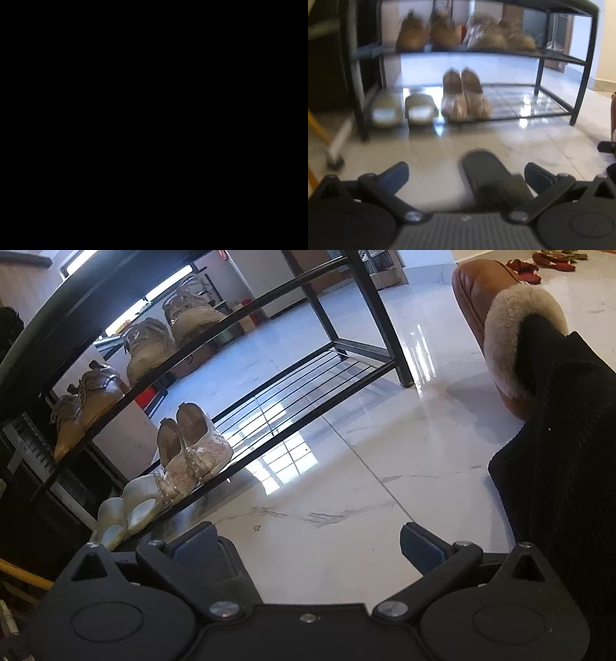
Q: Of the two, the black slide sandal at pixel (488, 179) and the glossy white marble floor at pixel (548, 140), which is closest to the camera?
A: the black slide sandal
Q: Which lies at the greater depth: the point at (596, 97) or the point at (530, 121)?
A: the point at (596, 97)
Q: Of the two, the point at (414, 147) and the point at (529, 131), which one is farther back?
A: the point at (529, 131)
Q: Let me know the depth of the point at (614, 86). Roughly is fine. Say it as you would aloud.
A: one thousand ninety-one millimetres
